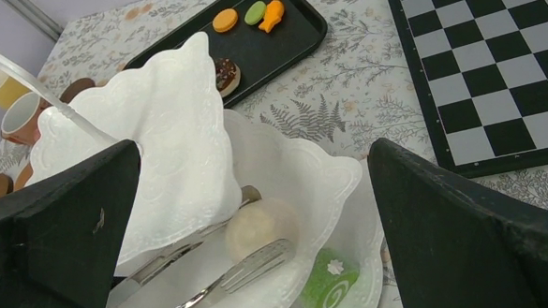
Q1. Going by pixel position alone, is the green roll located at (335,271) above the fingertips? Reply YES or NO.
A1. NO

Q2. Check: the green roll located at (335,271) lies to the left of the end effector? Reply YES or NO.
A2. NO

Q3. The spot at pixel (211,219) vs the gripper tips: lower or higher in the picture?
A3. lower

